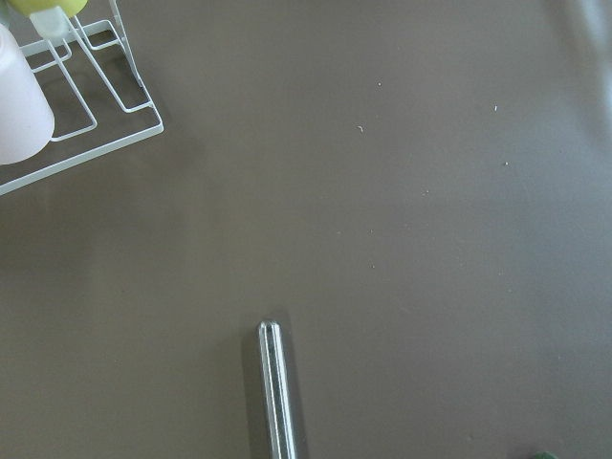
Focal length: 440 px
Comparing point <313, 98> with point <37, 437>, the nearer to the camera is point <37, 437>.
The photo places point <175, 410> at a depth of 15.4 inches.
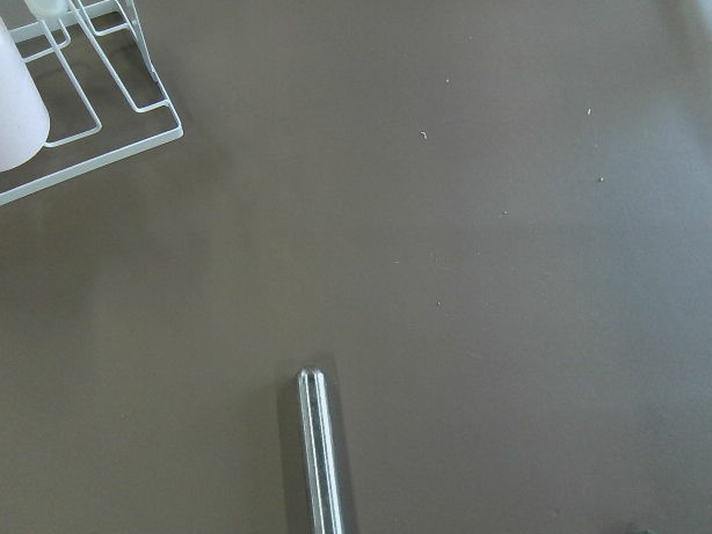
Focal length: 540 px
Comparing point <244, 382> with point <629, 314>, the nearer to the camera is point <244, 382>.
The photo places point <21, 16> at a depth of 17.6 inches.
